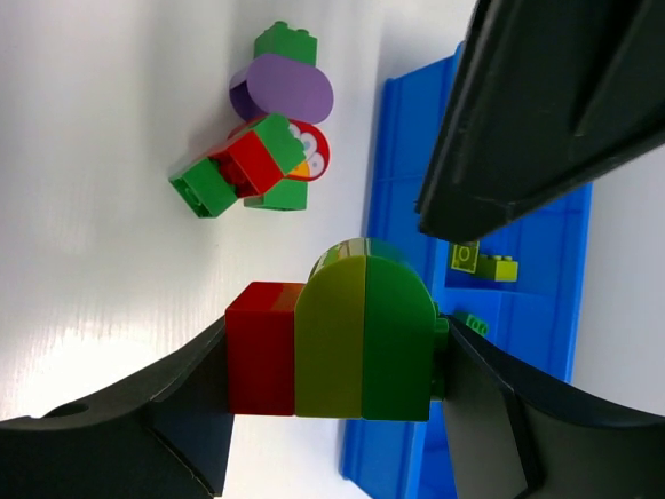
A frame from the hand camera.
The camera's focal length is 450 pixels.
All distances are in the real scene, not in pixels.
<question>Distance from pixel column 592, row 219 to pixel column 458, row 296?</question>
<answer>0.293 metres</answer>
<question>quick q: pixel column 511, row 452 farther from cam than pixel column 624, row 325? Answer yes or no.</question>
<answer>No</answer>
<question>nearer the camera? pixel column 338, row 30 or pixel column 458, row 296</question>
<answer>Pixel column 338, row 30</answer>
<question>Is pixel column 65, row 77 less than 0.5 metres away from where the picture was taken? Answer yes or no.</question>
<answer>Yes</answer>
